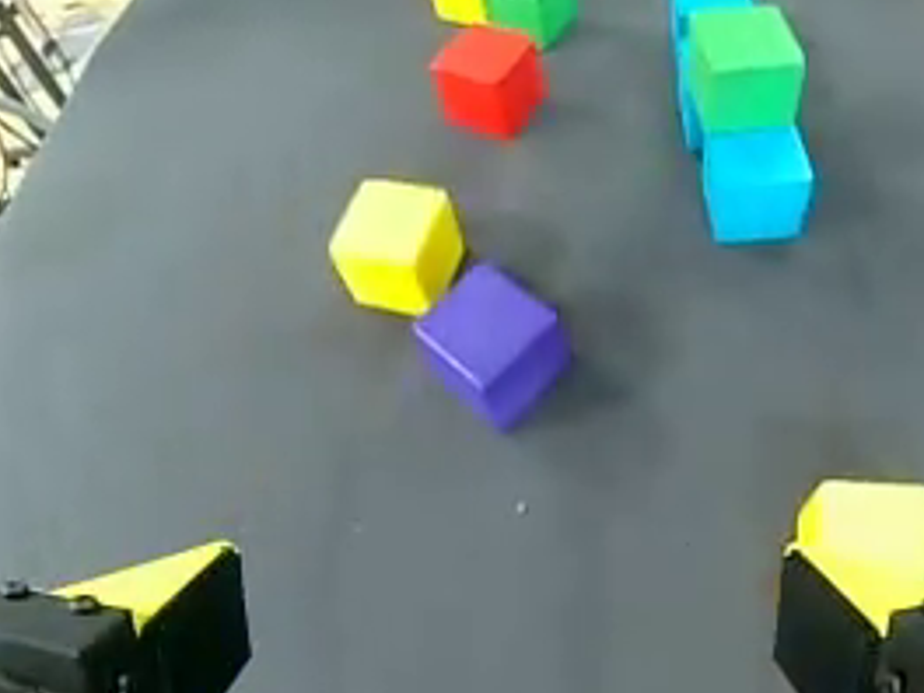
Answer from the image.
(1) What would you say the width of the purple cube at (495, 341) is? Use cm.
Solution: 3.9 cm
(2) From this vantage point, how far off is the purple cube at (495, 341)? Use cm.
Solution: 19.7 cm
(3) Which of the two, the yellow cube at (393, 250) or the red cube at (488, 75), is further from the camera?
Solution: The red cube
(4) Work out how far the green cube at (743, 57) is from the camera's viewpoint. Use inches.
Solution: 8.1 in
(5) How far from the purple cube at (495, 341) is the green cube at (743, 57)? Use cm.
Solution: 11.0 cm
